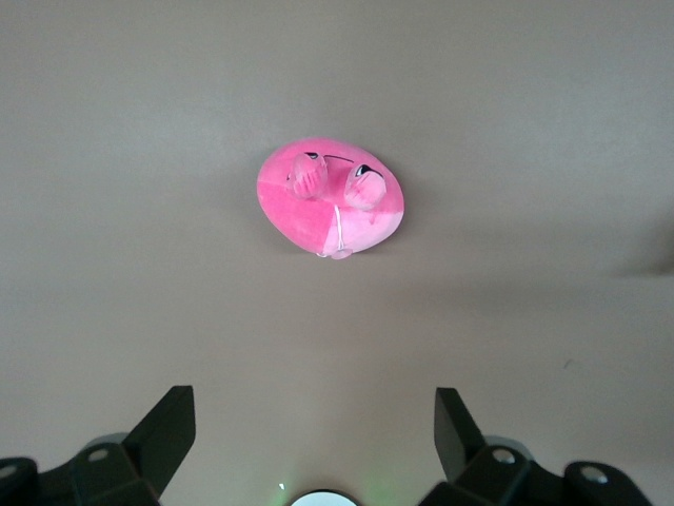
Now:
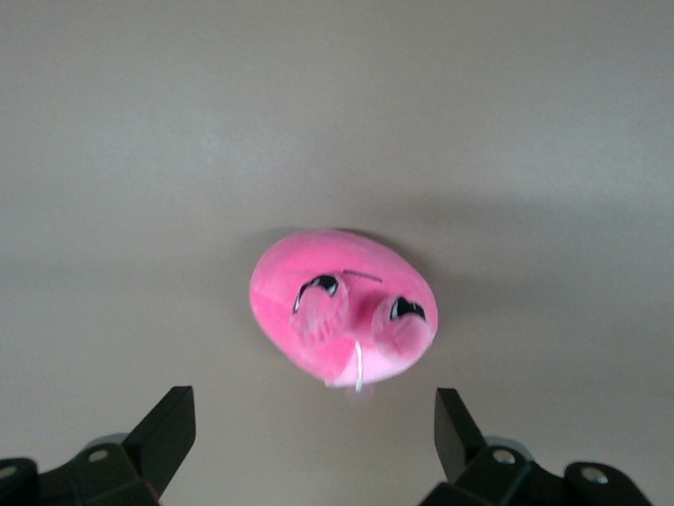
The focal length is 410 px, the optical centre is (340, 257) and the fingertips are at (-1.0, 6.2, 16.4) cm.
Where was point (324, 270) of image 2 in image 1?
[310, 151]
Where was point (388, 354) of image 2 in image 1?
[356, 206]
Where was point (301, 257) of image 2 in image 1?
[294, 149]
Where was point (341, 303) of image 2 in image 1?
[320, 167]
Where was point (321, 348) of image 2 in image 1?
[310, 213]
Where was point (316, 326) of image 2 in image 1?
[301, 177]
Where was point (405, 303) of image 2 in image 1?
[368, 168]
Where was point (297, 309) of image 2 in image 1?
[289, 177]
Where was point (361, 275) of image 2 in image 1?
[338, 158]
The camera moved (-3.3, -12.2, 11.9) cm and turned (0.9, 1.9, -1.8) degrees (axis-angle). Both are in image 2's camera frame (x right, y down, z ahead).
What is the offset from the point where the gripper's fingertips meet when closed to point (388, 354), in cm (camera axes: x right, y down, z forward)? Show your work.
In image 1: (356, 206)
Lens distortion: small
Corrected for the turn = (356, 206) rotated by (-0.9, -1.9, 1.8) degrees = (344, 213)
Shift in y = 213 - 354 = -141 px
Pixels from centre = 213 - 257 = -44 px
Depth = (focal length × move down - pixels from centre × move ahead) / shift = (410 × (-12.2) - (-44) × 11.9) / (-141) = (-5002 - (-523.6)) / (-141) = -4478.4 / (-141) = 31.8 cm
Right of the camera = (x - centre x) × depth / focal length = (388 - 340) × 31.8 / 410 = 3.7 cm
Down from the camera = (y - centre y) × depth / focal length = (354 - 257) × 31.8 / 410 = 7.5 cm
Offset = (right, down, depth) - fingertips = (3.7, 7.5, 31.8) - (-1.0, 6.2, 16.4) = (4.7, 1.3, 15.4) cm
Is that point where the fingertips would close? no
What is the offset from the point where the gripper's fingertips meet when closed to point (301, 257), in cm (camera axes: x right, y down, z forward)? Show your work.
In image 1: (294, 149)
Lens distortion: small
Corrected for the turn = (294, 149) rotated by (-0.9, -1.9, 1.8) degrees = (284, 154)
Shift in y = 154 - 257 = -103 px
Pixels from centre = 154 - 257 = -103 px
Depth = (focal length × move down - pixels from centre × move ahead) / shift = (410 × (-12.2) - (-103) × 11.9) / (-103) = (-5002 - (-1225.7)) / (-103) = -3776.3 / (-103) = 36.7 cm
Right of the camera = (x - centre x) × depth / focal length = (301 - 340) × 36.7 / 410 = -3.5 cm
Down from the camera = (y - centre y) × depth / focal length = (257 - 257) × 36.7 / 410 = 0.0 cm
Offset = (right, down, depth) - fingertips = (-3.5, 0.0, 36.7) - (-1.0, 6.2, 16.4) = (-2.5, -6.2, 20.3) cm
Is that point where the fingertips would close? no
